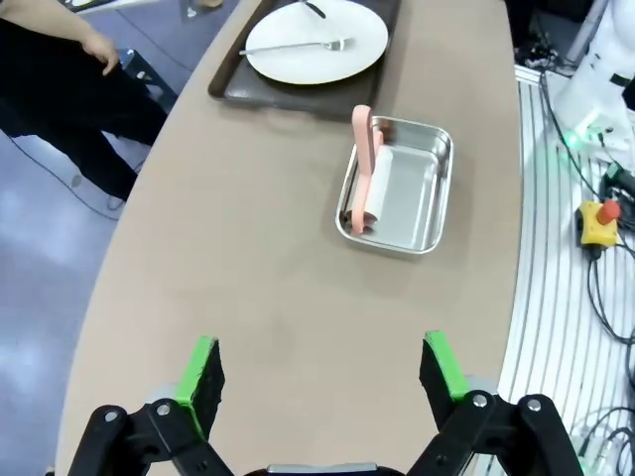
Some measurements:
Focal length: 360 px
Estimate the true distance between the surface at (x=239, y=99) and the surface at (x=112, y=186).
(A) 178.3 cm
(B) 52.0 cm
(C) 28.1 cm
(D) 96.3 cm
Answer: (D)
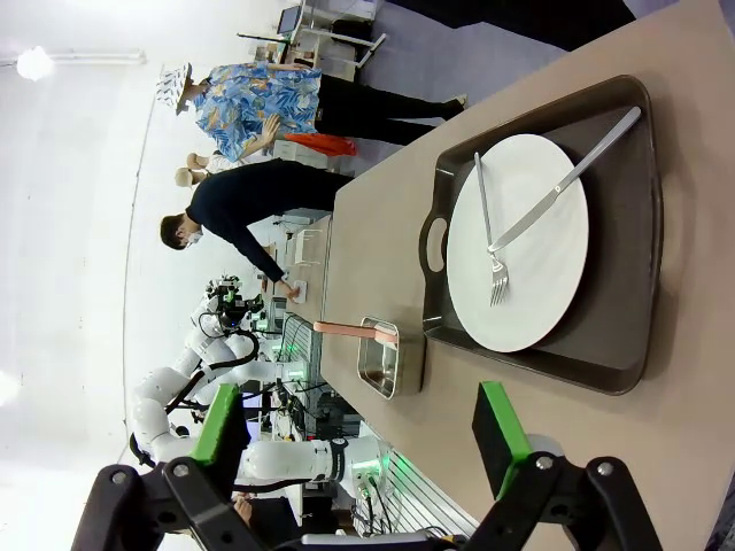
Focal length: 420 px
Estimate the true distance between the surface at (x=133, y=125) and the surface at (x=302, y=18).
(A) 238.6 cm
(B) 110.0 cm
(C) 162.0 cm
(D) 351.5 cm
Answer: (A)
